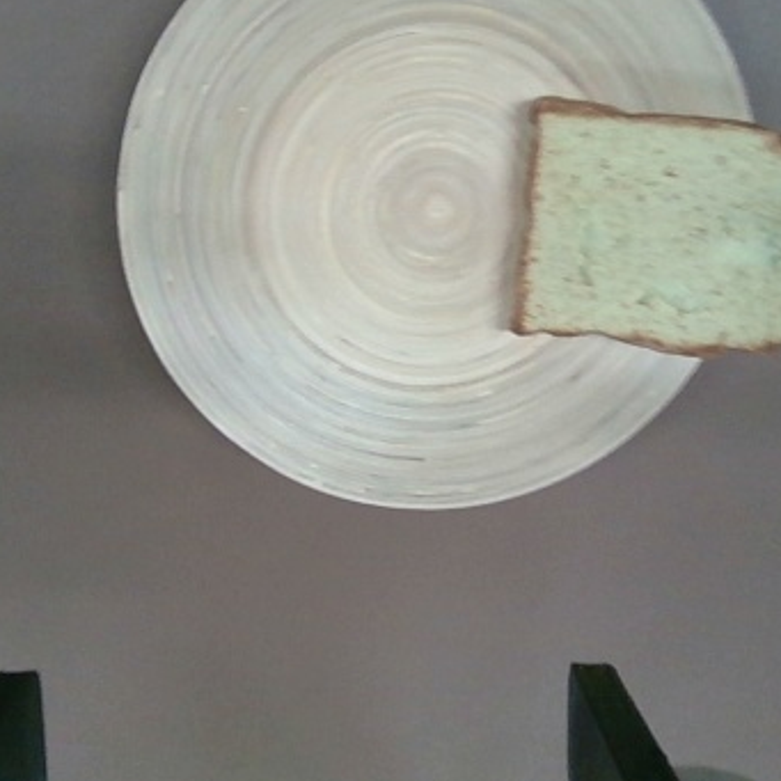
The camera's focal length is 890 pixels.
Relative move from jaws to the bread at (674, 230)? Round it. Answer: right 15 cm / up 10 cm / forward 26 cm
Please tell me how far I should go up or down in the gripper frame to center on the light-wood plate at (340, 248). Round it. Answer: up 9 cm
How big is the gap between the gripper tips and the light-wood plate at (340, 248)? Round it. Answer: 31 cm
